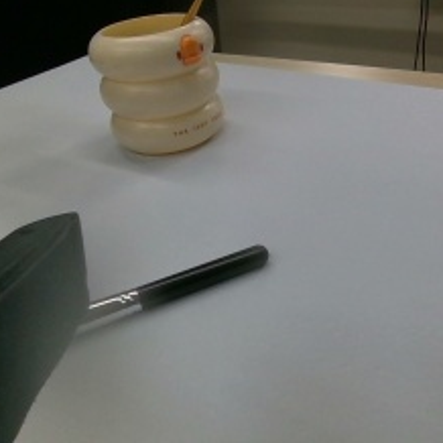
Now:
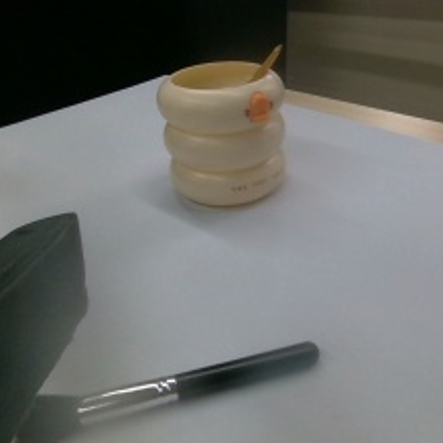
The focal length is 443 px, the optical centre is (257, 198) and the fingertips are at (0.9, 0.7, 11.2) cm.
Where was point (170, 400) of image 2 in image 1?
[135, 310]
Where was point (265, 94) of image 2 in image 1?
[194, 37]
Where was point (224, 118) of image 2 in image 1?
[157, 63]
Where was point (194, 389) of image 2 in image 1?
[154, 298]
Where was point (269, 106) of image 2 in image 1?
[199, 49]
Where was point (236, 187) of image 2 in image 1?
[178, 132]
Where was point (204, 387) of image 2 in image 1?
[163, 295]
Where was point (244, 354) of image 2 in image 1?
[198, 263]
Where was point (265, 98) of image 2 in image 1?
[194, 41]
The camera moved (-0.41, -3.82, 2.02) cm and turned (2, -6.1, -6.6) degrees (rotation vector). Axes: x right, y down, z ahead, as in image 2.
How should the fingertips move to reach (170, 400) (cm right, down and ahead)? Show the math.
Same point in image 1: (135, 310)
Lens distortion: small
Without the rotation = (135, 310) rotated by (-2, 6.1, 6.6) degrees = (171, 312)
Disparity in y = 312 - 400 = -88 px
Pixels from centre = 312 - 198 = 114 px
Depth = (focal length * move down - pixels from centre * move ahead) / disparity = (443 * (-3.82) - 114 * 2.02) / (-88) = (-1692.26 - 230.28) / (-88) = -1922.54 / (-88) = 21.8 cm
Right of the camera = (x - centre x) * depth / focal length = (170 - 257) * 21.8 / 443 = -4.3 cm
Down from the camera = (y - centre y) * depth / focal length = (400 - 198) * 21.8 / 443 = 9.9 cm
From the fingertips = (right, down, depth) - fingertips = (-4.3, 9.9, 21.8) - (0.9, 0.7, 11.2) = (-5.2, 9.2, 10.6) cm
Between the fingers? no
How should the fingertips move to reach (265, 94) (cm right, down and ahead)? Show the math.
Same point in image 1: (194, 37)
Lens distortion: small
Without the rotation = (194, 37) rotated by (-2, 6.1, 6.6) degrees = (260, 52)
Disparity in y = 52 - 94 = -42 px
Pixels from centre = 52 - 198 = -146 px
Depth = (focal length * move down - pixels from centre * move ahead) / disparity = (443 * (-3.82) - (-146) * 2.02) / (-42) = (-1692.26 - (-294.92)) / (-42) = -1397.34 / (-42) = 33.3 cm
Right of the camera = (x - centre x) * depth / focal length = (265 - 257) * 33.3 / 443 = 0.6 cm
Down from the camera = (y - centre y) * depth / focal length = (94 - 198) * 33.3 / 443 = -7.8 cm
From the fingertips = (right, down, depth) - fingertips = (0.6, -7.8, 33.3) - (0.9, 0.7, 11.2) = (-0.3, -8.5, 22.1) cm
Between the fingers? no
